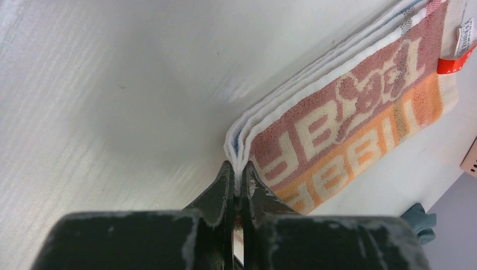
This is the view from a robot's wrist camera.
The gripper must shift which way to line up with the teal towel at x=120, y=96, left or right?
No teal towel in this image.
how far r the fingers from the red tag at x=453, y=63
0.205 meters.
